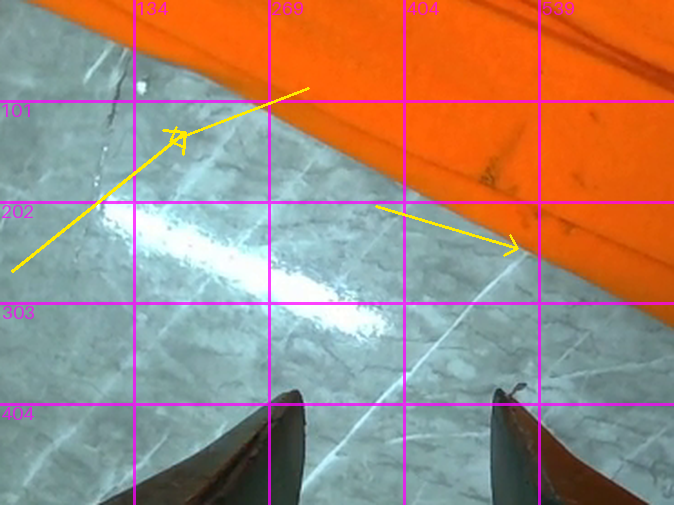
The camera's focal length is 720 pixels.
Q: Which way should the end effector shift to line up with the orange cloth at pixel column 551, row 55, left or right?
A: right
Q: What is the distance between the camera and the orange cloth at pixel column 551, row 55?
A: approx. 21.7cm
